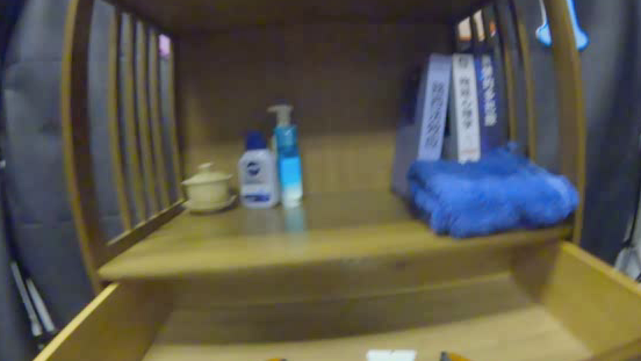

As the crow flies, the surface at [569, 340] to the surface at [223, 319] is 43.0 centimeters.
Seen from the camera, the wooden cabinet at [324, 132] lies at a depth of 70.2 centimeters.
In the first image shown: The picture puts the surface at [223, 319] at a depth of 46.1 centimeters.
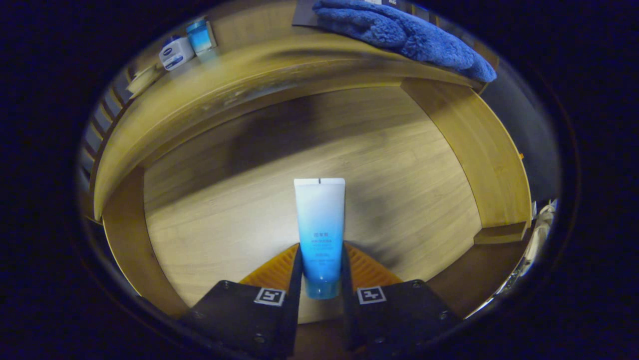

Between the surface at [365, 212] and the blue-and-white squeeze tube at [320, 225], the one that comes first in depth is the blue-and-white squeeze tube at [320, 225].
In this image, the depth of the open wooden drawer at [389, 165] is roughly 18.1 centimeters.
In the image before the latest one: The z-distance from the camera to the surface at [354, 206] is 57.4 centimeters.
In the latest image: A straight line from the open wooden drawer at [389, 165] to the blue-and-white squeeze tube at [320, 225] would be 11.8 centimeters long.
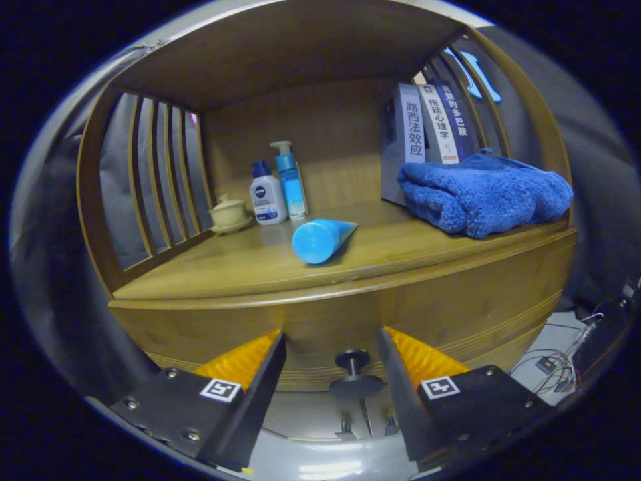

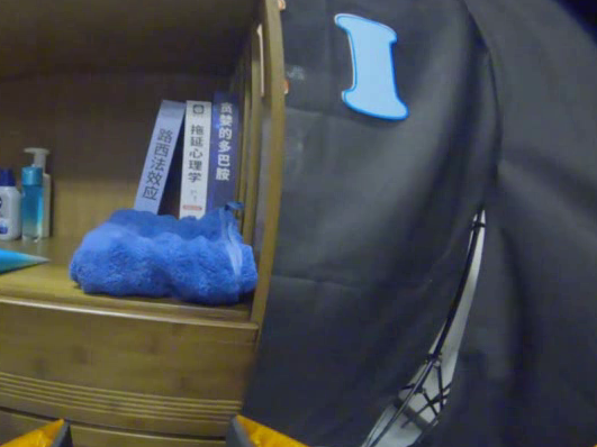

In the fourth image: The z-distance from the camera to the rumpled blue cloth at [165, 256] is 29.0 centimeters.
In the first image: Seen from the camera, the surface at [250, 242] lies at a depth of 42.0 centimeters.
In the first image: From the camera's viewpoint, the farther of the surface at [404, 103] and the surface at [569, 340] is the surface at [404, 103].
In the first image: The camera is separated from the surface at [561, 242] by 36.5 centimeters.
